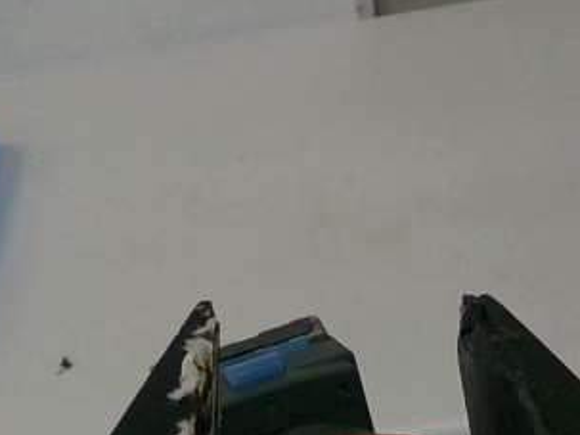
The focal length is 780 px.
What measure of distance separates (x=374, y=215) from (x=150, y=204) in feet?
0.596

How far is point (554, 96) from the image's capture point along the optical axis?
665 mm

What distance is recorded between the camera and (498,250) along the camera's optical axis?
0.544m

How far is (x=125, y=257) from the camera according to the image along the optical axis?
586 mm

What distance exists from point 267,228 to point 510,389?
0.507 m

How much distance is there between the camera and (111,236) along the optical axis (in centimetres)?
60.4

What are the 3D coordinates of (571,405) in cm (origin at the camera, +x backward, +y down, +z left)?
(-7.8, 1.8, -2.8)

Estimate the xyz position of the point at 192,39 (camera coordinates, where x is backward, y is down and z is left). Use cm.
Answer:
(-82.9, -19.5, 10.7)

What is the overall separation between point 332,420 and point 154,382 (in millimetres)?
39

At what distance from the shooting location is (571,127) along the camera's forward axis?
0.631m

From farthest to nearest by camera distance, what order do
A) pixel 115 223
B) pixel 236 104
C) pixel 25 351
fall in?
1. pixel 236 104
2. pixel 115 223
3. pixel 25 351

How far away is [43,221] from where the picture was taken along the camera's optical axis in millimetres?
628

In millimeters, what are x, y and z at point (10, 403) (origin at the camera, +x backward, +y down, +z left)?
(-499, 118, 178)

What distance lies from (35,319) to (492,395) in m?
0.504

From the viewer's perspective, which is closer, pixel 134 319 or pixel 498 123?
pixel 134 319

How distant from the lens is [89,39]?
0.822 meters

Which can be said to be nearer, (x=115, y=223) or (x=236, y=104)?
(x=115, y=223)

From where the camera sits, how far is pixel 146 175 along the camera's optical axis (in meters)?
0.655

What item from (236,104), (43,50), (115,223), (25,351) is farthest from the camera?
(43,50)

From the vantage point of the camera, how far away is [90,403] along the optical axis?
1.616 feet

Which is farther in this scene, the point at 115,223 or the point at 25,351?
the point at 115,223

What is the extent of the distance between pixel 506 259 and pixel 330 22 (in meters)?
0.384

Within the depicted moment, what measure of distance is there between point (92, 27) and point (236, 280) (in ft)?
1.320
